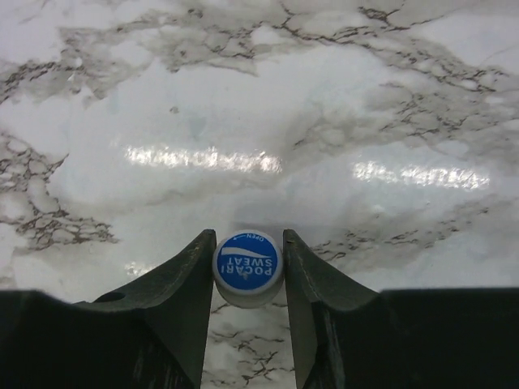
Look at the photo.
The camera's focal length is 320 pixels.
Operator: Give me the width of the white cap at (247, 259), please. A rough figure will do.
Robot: Best guess: 3 cm.
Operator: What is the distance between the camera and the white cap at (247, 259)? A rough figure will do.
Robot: Estimated at 13 cm.
